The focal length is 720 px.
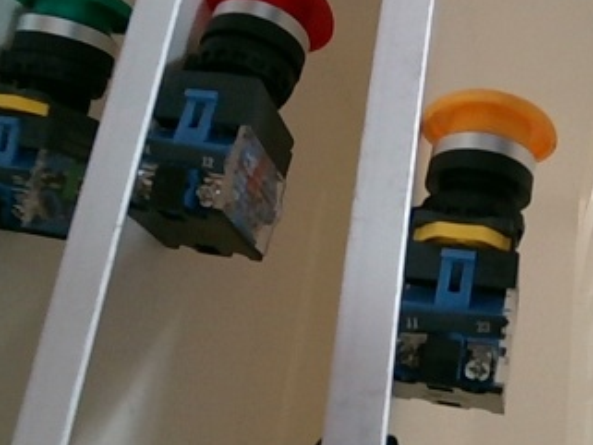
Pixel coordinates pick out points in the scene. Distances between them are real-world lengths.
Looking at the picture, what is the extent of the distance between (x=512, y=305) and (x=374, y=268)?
43 millimetres

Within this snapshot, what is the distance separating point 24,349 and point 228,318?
7.3cm

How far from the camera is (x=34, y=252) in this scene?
0.245 m

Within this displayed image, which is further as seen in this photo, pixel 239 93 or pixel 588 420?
pixel 588 420

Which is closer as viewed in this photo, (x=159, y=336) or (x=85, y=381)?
(x=85, y=381)

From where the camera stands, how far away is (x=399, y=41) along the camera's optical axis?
16.1 centimetres

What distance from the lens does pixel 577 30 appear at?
231 millimetres

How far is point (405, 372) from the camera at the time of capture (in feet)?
0.567

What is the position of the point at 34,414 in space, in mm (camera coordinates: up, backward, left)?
(-40, -159, 54)

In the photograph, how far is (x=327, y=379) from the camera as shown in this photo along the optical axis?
230 mm

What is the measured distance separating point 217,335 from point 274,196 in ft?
0.143

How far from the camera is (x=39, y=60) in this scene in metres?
0.221

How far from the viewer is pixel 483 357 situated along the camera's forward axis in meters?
0.168

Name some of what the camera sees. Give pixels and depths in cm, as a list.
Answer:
- green-capped button (45,115): 21.4 cm

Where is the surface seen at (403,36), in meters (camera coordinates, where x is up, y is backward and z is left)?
(0.043, -0.161, -0.025)

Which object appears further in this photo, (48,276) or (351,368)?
(48,276)

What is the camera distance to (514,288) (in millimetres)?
167

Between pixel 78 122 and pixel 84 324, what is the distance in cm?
8.0
